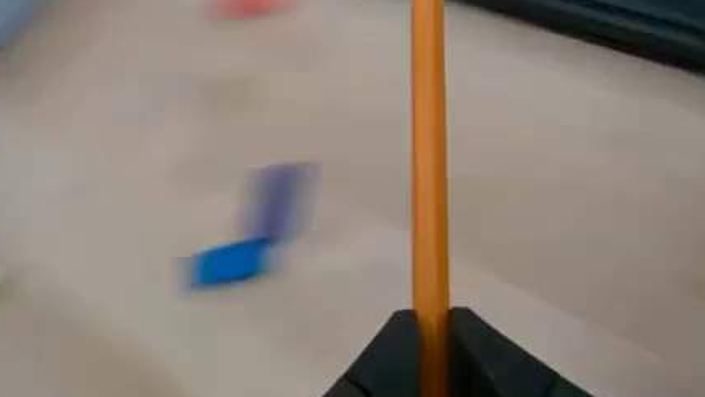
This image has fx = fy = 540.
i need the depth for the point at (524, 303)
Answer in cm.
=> Somewhere near 26.5 centimeters.
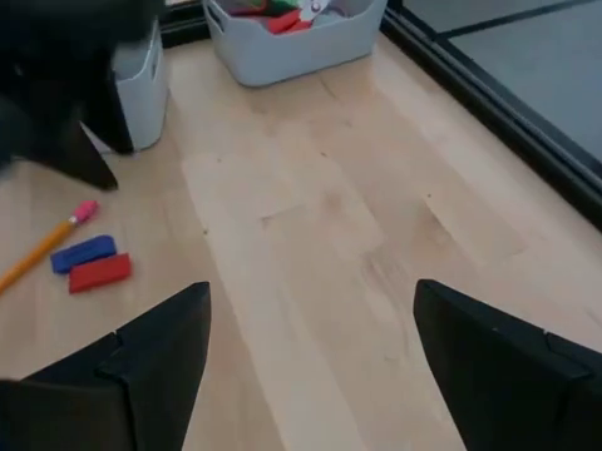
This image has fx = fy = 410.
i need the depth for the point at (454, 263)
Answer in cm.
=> Somewhere near 32.6 centimeters.
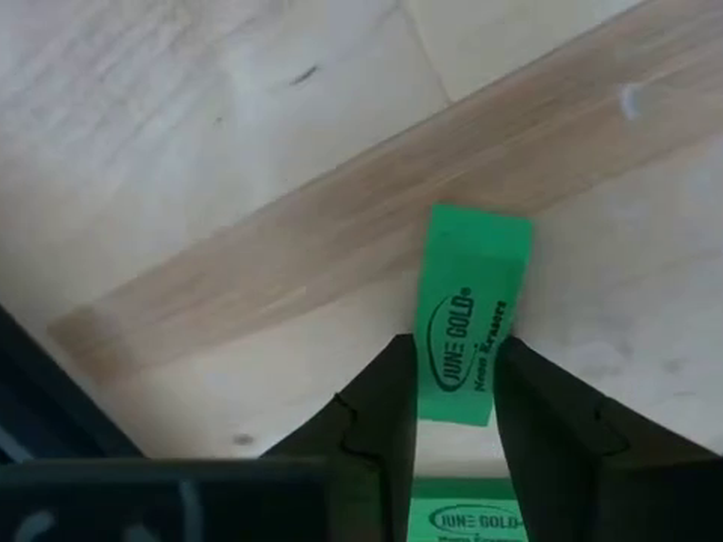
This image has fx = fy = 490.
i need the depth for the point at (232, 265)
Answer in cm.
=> Somewhere near 11.0 centimeters.
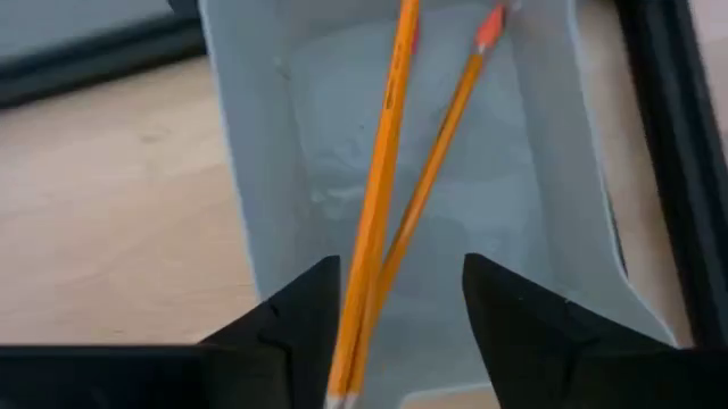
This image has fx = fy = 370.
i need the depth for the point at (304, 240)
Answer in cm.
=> Somewhere near 18.4 centimeters.
